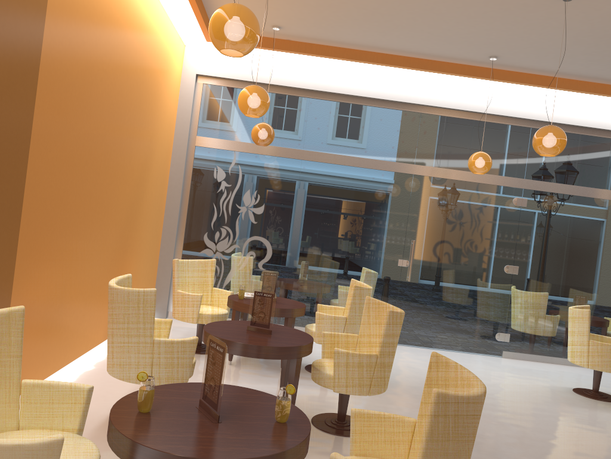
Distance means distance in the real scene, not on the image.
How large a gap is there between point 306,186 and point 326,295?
161cm

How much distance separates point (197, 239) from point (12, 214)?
4.25 m

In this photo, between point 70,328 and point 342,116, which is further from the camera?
point 342,116

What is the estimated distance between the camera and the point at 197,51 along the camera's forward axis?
750cm

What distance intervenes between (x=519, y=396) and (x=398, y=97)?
4260 millimetres

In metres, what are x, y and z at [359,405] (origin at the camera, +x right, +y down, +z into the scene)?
(0.49, 1.60, 4.82)

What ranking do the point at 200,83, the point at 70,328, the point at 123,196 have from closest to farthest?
the point at 70,328, the point at 123,196, the point at 200,83

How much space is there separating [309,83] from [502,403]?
482cm

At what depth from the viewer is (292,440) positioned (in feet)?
7.12

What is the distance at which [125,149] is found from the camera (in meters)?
5.43

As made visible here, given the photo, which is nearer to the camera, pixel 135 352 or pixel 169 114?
pixel 135 352

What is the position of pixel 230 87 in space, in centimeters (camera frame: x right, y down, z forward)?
(-108, -204, 760)

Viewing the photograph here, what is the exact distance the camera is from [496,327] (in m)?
7.77

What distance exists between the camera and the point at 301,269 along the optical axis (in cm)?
766

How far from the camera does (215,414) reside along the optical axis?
2.27 meters

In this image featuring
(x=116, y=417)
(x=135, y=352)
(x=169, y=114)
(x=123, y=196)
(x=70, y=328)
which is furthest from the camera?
(x=169, y=114)

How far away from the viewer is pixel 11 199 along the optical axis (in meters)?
3.34

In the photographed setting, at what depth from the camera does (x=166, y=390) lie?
8.43ft

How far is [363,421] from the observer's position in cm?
263

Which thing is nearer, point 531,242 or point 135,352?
point 135,352

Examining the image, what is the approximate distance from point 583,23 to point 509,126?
2.35 m

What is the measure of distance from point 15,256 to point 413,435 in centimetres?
272

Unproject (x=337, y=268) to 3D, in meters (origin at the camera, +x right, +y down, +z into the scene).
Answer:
(0.46, 0.57, 7.68)
